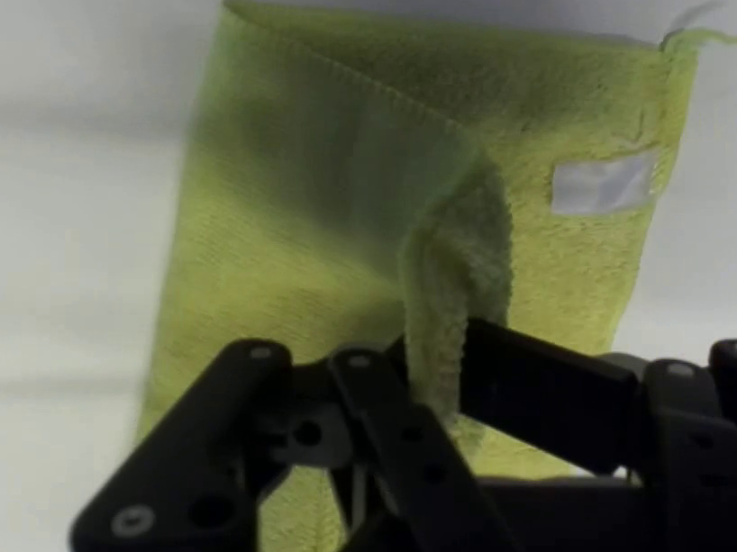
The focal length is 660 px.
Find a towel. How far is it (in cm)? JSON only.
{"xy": [394, 133], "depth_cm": 18.9}
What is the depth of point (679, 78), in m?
0.207
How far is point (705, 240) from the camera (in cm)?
23.7
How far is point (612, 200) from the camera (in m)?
0.216
